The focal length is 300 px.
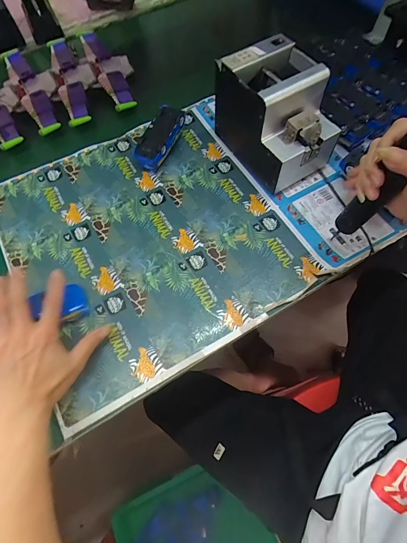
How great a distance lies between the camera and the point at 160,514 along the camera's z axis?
2.844 ft

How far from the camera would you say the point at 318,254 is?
18.96 inches

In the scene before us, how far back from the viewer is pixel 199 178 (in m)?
0.557

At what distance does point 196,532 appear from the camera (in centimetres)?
85.5

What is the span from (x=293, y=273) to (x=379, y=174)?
0.184 meters

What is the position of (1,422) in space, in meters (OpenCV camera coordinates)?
(-0.212, 0.158, 0.318)

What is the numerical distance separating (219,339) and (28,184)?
1.475 feet

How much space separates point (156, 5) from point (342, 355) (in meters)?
1.289

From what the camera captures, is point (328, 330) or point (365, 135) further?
point (328, 330)

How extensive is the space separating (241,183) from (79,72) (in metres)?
0.477

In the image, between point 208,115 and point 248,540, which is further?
point 248,540

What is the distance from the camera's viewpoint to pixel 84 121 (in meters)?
0.599

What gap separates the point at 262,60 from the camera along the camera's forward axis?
18.33 inches

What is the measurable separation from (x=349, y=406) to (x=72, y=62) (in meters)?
0.899

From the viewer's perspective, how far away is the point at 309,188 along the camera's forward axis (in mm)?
534

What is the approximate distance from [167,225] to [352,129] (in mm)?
364

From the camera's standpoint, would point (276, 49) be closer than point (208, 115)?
Yes

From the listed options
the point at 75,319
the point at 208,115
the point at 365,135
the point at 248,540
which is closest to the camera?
the point at 75,319

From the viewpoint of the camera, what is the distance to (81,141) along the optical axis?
646 millimetres

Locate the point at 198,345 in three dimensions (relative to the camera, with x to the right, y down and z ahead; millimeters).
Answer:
(-7, 105, 426)

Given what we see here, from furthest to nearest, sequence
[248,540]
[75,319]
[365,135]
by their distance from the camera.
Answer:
[248,540] > [365,135] > [75,319]

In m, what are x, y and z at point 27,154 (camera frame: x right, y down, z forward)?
(-0.368, -0.244, 0.636)

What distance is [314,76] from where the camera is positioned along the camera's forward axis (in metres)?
0.428
